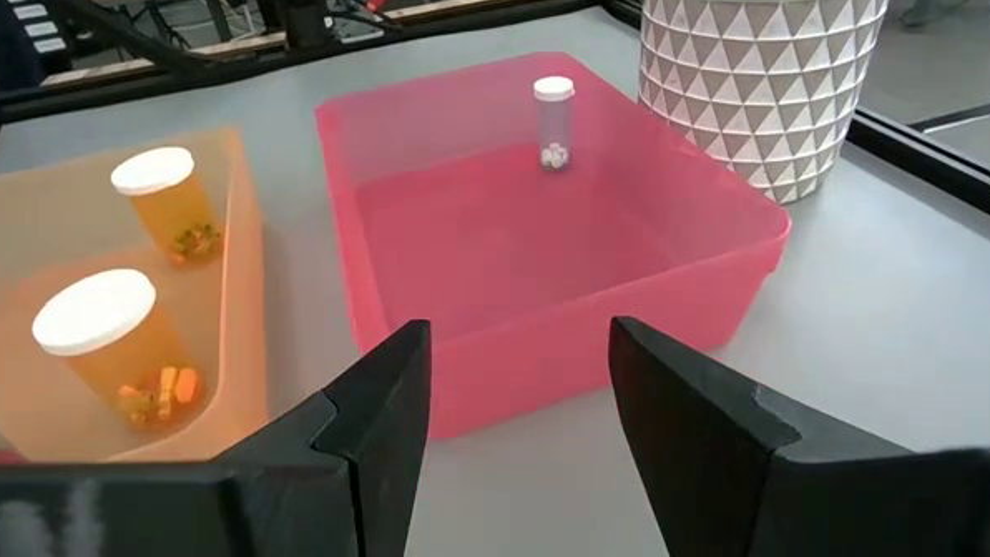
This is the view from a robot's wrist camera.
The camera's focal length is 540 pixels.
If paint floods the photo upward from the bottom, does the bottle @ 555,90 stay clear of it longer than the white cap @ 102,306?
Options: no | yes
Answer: yes
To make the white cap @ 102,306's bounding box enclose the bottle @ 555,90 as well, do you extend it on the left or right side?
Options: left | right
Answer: right
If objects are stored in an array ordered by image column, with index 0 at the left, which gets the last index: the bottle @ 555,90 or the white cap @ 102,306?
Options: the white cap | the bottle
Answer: the bottle
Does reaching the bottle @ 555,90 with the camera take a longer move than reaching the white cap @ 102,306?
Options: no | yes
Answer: yes
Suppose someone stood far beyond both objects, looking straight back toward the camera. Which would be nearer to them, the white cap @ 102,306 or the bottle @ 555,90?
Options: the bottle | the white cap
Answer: the bottle
